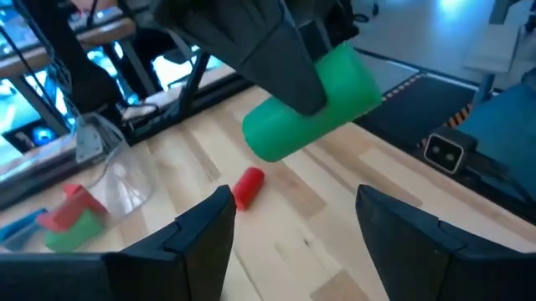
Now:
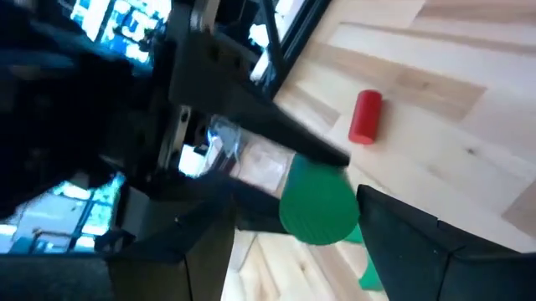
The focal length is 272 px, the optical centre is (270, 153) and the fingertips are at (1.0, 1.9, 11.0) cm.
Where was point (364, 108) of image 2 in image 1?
[250, 180]
